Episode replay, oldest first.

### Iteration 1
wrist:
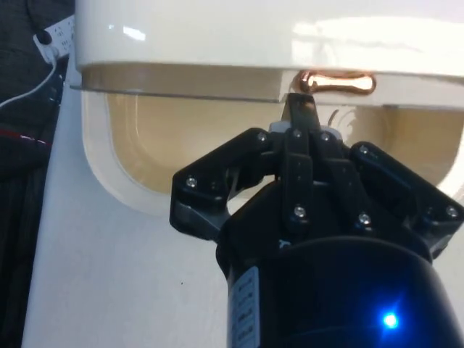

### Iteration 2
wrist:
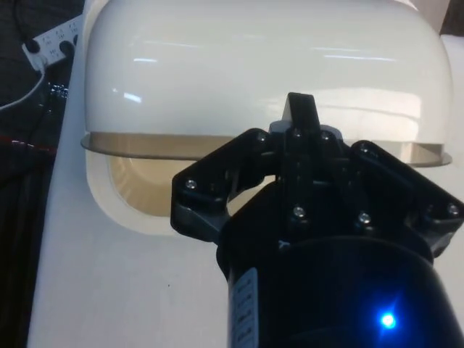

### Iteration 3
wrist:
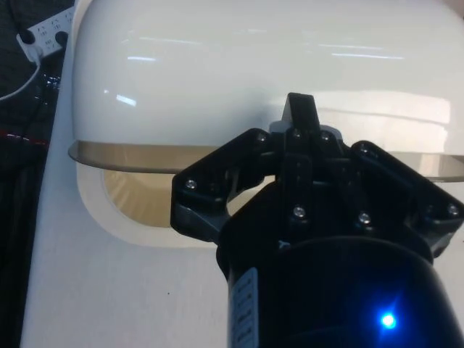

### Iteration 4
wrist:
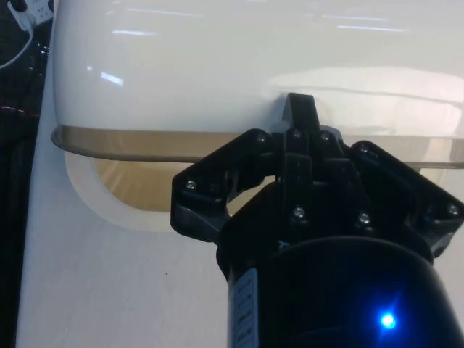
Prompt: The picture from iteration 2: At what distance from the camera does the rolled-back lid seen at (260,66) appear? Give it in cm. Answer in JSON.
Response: {"result_cm": 32.1}

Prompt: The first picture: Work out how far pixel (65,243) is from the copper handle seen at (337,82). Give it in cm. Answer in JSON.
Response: {"result_cm": 41.2}

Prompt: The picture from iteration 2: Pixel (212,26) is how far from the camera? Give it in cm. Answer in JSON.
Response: {"result_cm": 31.9}

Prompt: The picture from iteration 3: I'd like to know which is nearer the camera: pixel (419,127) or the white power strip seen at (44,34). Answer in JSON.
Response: {"result": "pixel (419,127)"}

